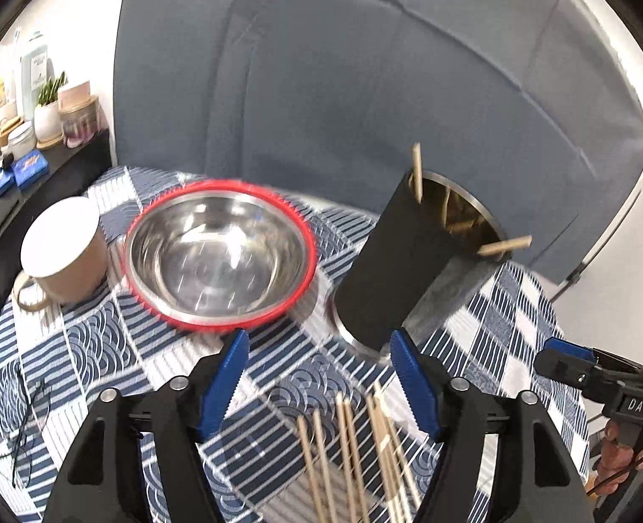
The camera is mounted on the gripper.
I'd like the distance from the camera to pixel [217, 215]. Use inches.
10.3

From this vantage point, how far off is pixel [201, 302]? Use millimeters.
217

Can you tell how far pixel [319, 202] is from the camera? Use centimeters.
39.7

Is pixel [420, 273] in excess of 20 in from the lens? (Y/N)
N

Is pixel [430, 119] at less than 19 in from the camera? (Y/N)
Y

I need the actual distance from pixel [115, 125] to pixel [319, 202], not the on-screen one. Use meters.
0.368

